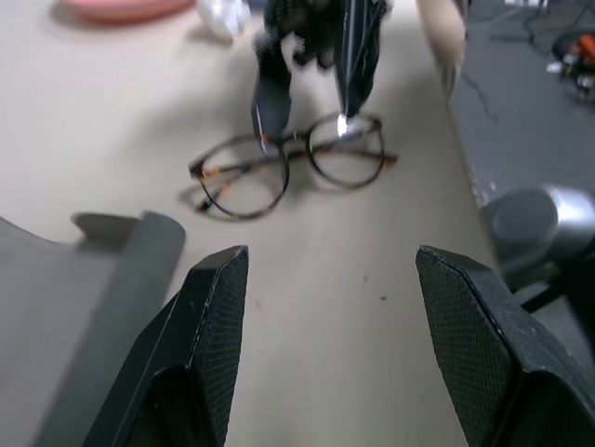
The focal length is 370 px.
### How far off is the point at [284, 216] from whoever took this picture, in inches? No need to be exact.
8 in.

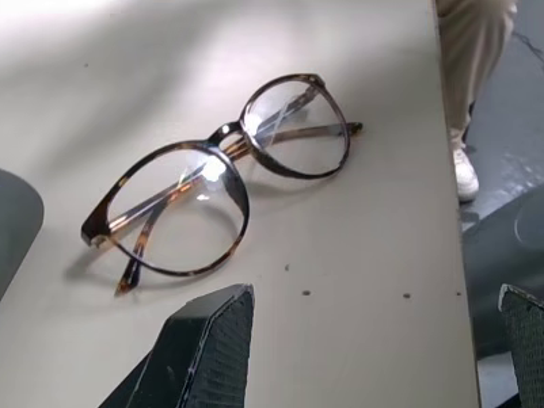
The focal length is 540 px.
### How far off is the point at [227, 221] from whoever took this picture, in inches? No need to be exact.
9 in.

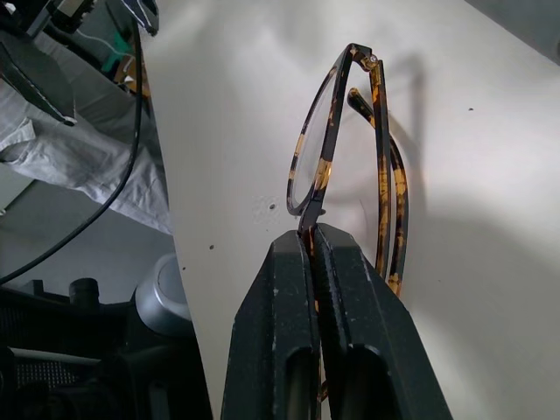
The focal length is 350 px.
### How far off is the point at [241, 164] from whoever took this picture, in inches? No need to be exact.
7 in.

